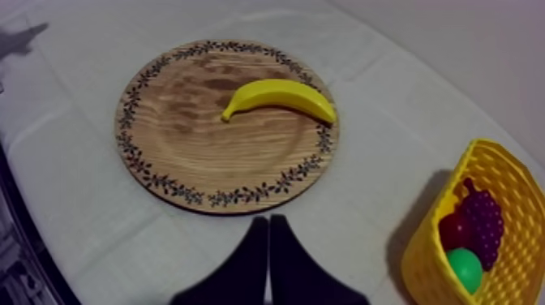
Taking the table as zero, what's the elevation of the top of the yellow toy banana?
Its top is 4.0cm up.
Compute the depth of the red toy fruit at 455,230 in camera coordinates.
Close to 33.9cm.
